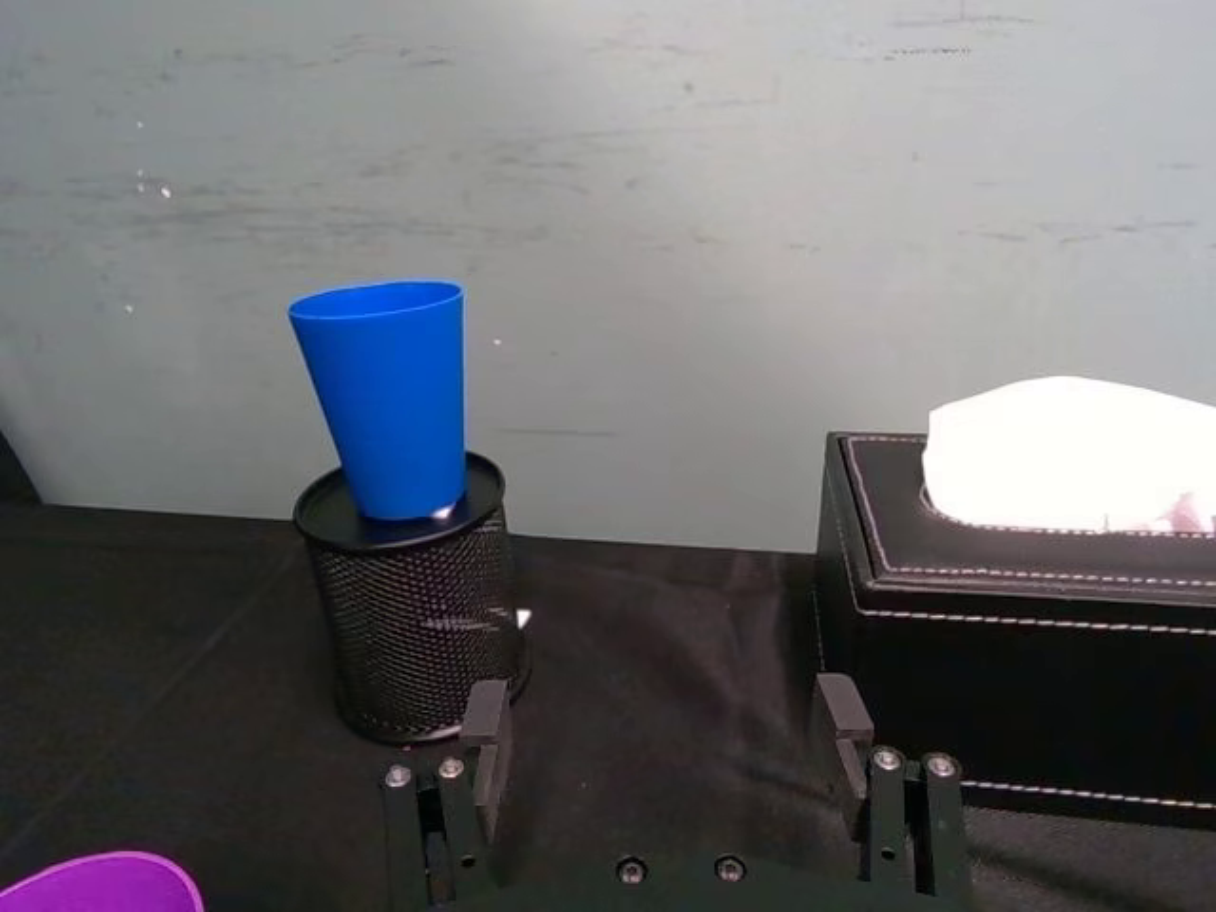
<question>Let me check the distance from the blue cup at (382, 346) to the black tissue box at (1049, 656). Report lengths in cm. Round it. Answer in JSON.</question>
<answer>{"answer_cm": 24}</answer>
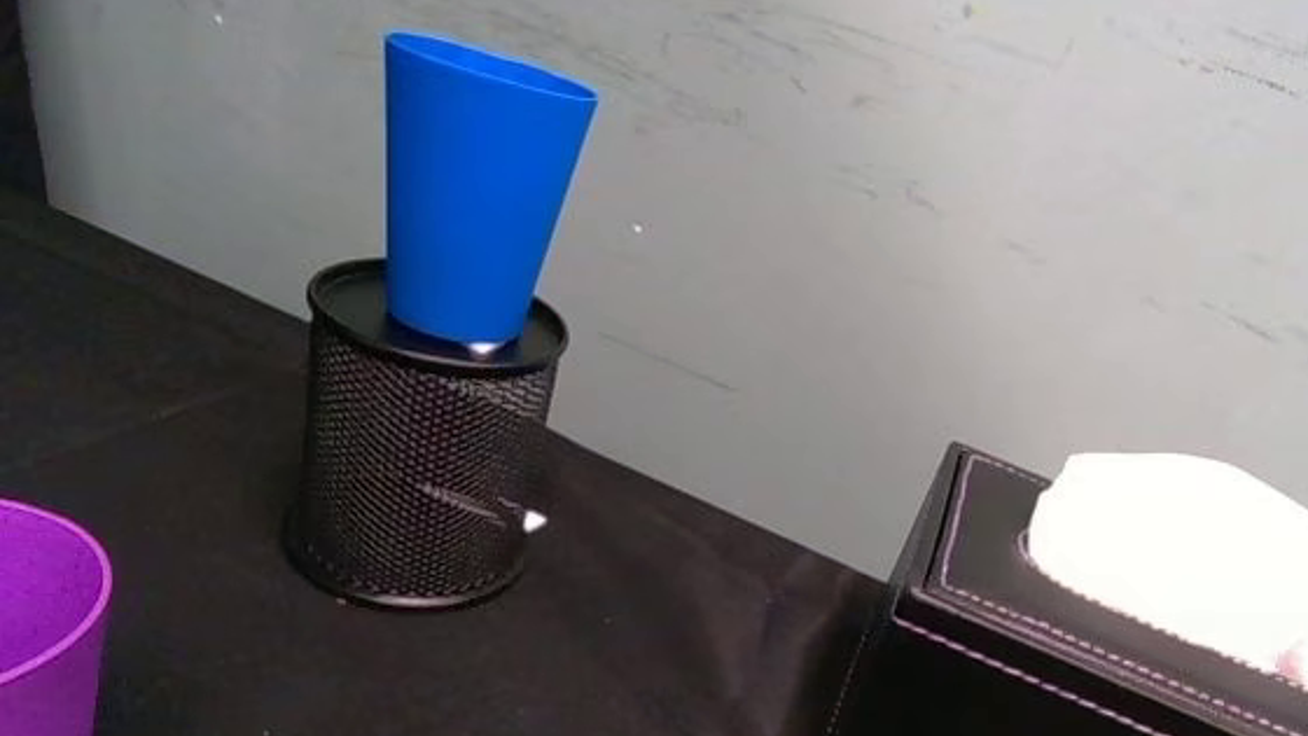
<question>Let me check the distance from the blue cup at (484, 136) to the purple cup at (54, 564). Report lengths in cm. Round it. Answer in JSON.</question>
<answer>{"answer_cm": 15}</answer>
